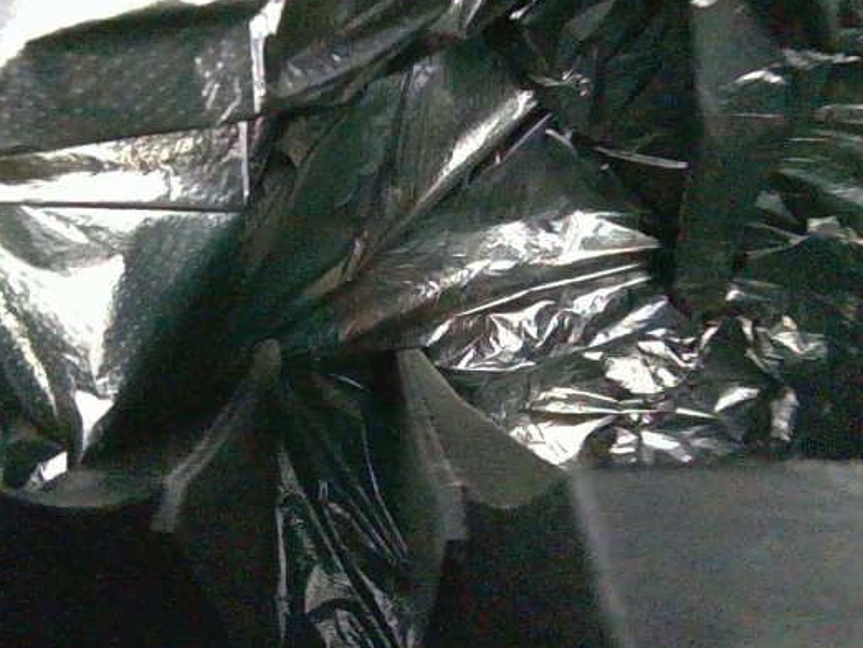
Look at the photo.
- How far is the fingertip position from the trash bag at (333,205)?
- Around 4.6 centimeters, I'd say.
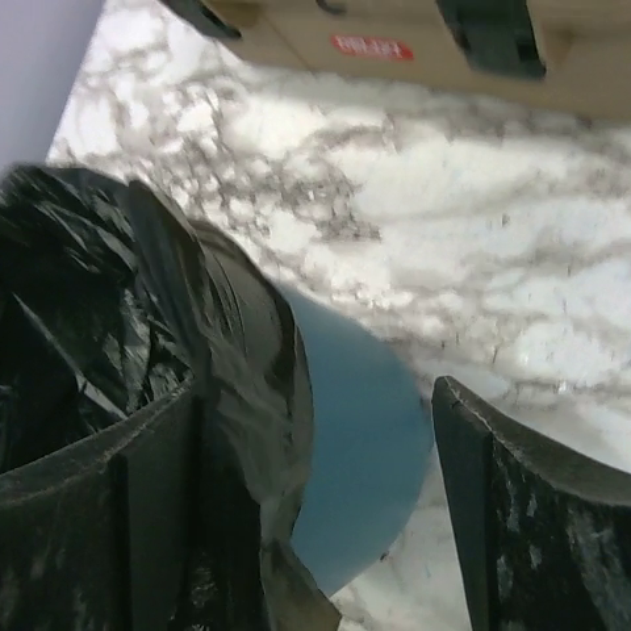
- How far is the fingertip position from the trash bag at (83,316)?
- Around 16.0 centimeters, I'd say.
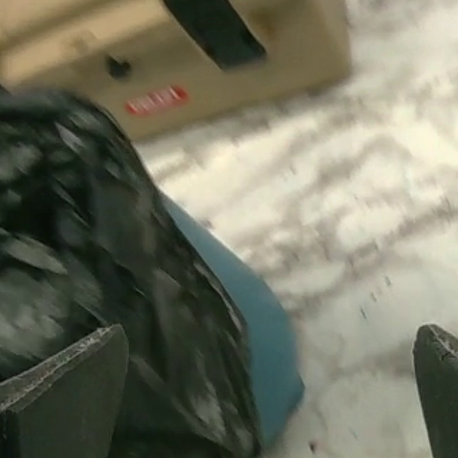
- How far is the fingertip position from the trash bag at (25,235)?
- Around 25.1 centimeters, I'd say.
